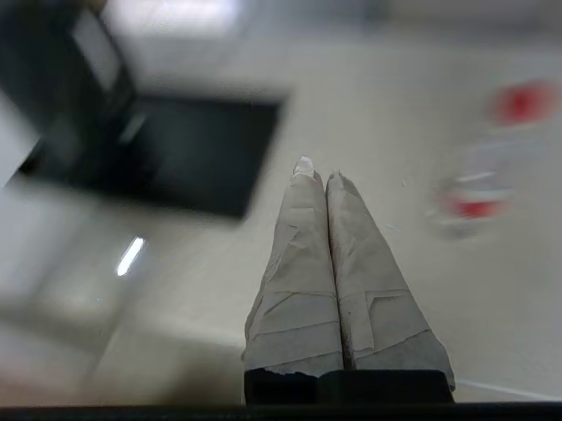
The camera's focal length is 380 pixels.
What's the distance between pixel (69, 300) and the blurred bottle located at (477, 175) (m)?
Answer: About 0.51 m apart.
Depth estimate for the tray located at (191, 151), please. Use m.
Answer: Around 0.54 m.
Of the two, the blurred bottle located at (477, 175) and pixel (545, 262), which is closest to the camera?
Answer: It's pixel (545, 262).
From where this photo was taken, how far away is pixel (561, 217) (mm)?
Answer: Estimated at 432 mm.
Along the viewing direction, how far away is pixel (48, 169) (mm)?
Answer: Roughly 527 mm from the viewpoint.
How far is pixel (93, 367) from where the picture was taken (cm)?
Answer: Looks like 40 cm.
